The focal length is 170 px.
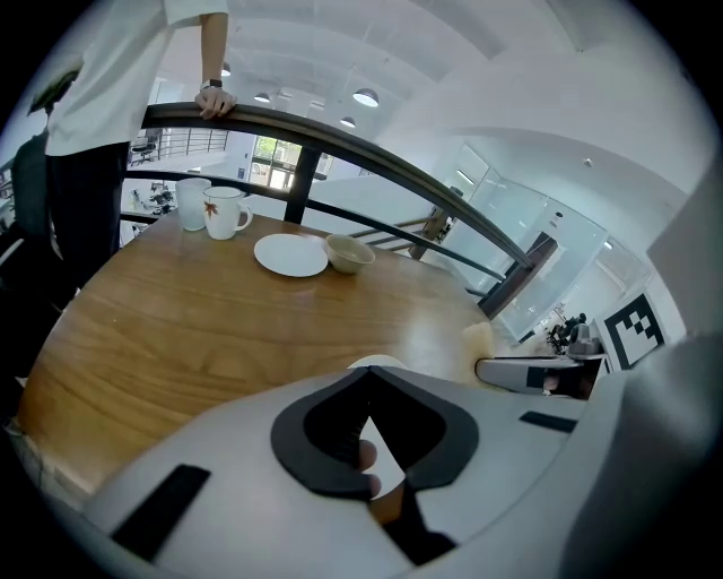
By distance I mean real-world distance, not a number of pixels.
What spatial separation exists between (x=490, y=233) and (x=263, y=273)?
0.947 m

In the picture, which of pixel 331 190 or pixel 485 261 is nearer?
pixel 331 190

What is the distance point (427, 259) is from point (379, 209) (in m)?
1.322

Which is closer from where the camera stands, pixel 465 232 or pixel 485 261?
pixel 485 261

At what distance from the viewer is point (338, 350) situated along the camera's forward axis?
22.8 cm

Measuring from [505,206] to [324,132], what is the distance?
3.966 m

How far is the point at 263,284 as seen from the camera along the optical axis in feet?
0.837

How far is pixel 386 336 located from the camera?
285 millimetres

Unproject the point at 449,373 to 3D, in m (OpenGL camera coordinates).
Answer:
(0.156, -0.160, -0.274)

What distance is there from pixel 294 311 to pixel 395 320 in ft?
0.613

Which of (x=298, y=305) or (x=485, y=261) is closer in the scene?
(x=298, y=305)

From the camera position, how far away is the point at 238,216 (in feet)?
0.918

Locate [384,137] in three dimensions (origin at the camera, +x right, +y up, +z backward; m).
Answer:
(0.483, 3.416, -3.166)

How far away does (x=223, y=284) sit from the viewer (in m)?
0.219

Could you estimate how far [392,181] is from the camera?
0.489 meters

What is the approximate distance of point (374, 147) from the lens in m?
0.398

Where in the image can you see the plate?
(379,363)

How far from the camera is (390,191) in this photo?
5.747 ft
